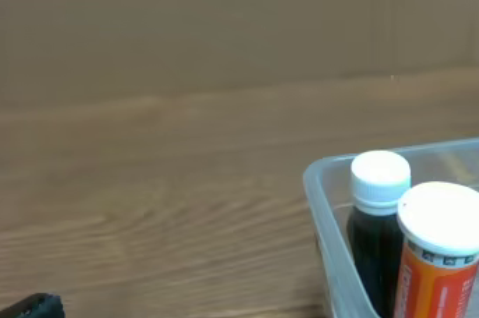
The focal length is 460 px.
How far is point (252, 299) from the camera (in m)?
0.305
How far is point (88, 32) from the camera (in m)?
0.549
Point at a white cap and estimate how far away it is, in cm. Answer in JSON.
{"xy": [381, 170], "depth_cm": 22.1}
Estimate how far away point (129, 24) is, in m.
0.552
